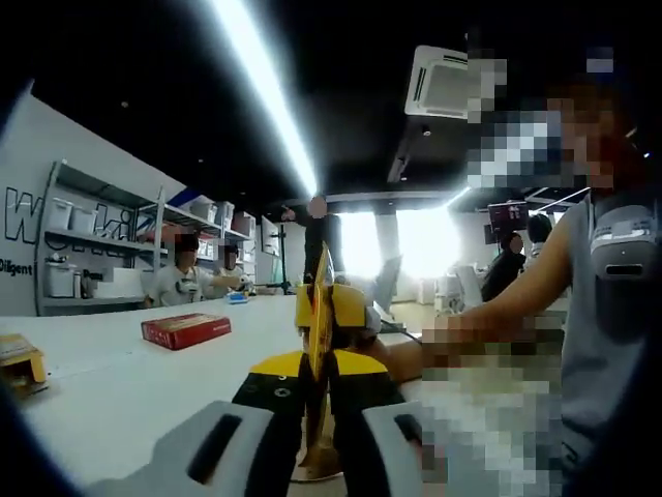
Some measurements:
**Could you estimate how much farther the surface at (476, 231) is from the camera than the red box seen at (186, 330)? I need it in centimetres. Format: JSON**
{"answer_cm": 389}

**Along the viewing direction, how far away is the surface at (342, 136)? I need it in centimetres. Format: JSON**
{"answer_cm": 280}

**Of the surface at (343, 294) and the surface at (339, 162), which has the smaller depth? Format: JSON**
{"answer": "surface at (343, 294)"}

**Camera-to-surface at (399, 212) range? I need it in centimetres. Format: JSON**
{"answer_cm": 486}

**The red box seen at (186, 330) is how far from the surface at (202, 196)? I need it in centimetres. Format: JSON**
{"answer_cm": 355}

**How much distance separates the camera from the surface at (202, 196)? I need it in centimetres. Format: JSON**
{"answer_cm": 327}

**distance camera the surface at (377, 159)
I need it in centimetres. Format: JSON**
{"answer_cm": 345}

